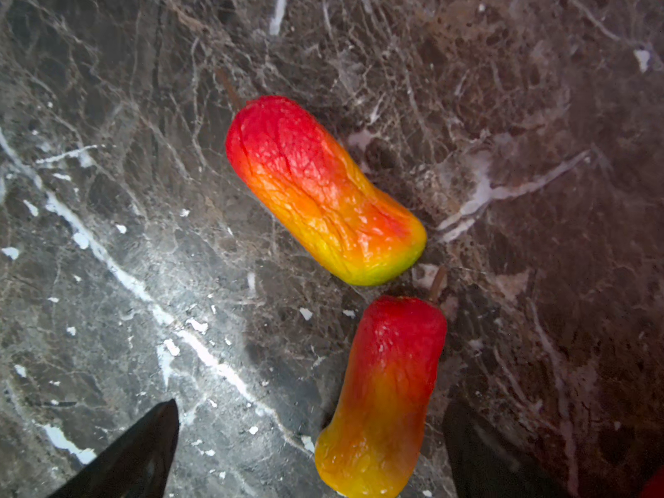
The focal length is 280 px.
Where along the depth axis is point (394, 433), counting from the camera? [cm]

10.0 centimeters

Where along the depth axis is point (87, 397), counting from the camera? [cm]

12.7 centimeters

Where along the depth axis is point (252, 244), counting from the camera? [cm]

12.7 centimeters

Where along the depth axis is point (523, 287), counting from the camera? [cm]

13.3 centimeters

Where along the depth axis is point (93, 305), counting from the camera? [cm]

12.5 centimeters

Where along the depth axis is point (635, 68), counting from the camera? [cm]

12.9 centimeters

